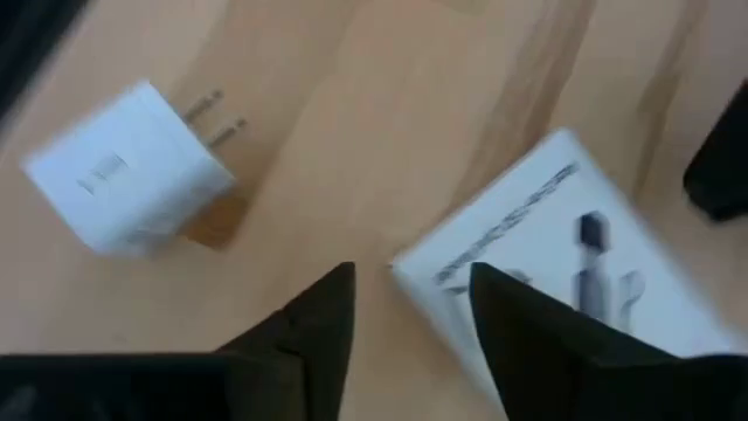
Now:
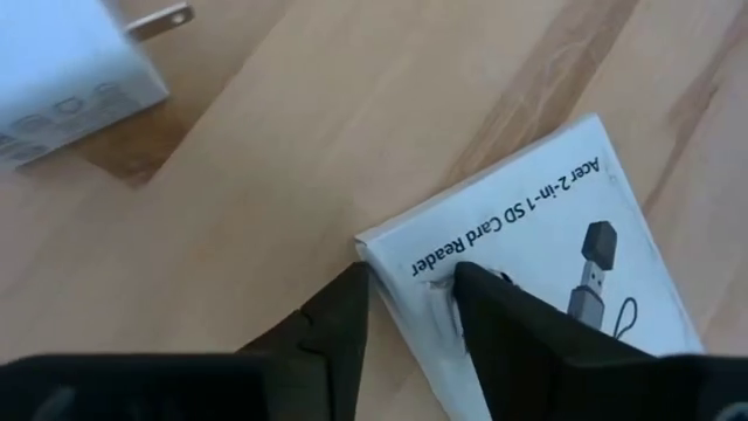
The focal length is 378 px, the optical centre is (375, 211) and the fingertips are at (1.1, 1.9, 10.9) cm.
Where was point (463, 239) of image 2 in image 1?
[474, 247]
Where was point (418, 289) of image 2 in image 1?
[442, 296]
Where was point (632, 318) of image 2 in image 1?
[641, 290]
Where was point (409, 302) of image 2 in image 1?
[437, 308]
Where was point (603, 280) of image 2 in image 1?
[603, 261]
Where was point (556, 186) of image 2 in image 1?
[543, 191]
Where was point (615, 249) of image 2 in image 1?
[609, 233]
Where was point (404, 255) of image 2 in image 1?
[427, 270]
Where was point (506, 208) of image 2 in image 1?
[504, 217]
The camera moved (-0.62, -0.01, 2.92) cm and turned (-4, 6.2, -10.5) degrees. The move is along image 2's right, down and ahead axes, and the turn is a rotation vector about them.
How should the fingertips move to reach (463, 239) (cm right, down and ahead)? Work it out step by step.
Match in image 1: (474, 247)
Lens distortion: small
Without the rotation = (474, 247) rotated by (4, -6.2, 10.5) degrees = (426, 233)
Shift in x = 426 - 463 = -37 px
Pixels from centre = 426 - 375 = 51 px
Depth = (focal length × move right - pixels from centre × move ahead) / shift = (378 × (-0.62) - 51 × 2.92) / (-37) = (-234.36 - 148.92) / (-37) = -383.28 / (-37) = 10.4 cm
Right of the camera = (x - centre x) × depth / focal length = (463 - 375) × 10.4 / 378 = 2.4 cm
Down from the camera = (y - centre y) × depth / focal length = (239 - 211) × 10.4 / 378 = 0.8 cm
From the fingertips = (right, down, depth) - fingertips = (2.4, 0.8, 10.4) - (1.1, 1.9, 10.9) = (1.3, -1.1, -0.5) cm
If I closed now, would that point be between the fingertips? maybe
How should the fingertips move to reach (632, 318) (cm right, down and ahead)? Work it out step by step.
Match in image 1: (641, 290)
Lens distortion: small
Without the rotation = (641, 290) rotated by (4, -6.2, 10.5) degrees = (566, 299)
Shift in x = 566 - 632 = -66 px
Pixels from centre = 566 - 375 = 191 px
Depth = (focal length × move right - pixels from centre × move ahead) / shift = (378 × (-0.62) - 191 × 2.92) / (-66) = (-234.36 - 557.72) / (-66) = -792.08 / (-66) = 12.0 cm
Right of the camera = (x - centre x) × depth / focal length = (632 - 375) × 12.0 / 378 = 8.2 cm
Down from the camera = (y - centre y) × depth / focal length = (318 - 211) × 12.0 / 378 = 3.4 cm
From the fingertips = (right, down, depth) - fingertips = (8.2, 3.4, 12.0) - (1.1, 1.9, 10.9) = (7.1, 1.5, 1.1) cm
If I closed now, would that point be between the fingertips? no
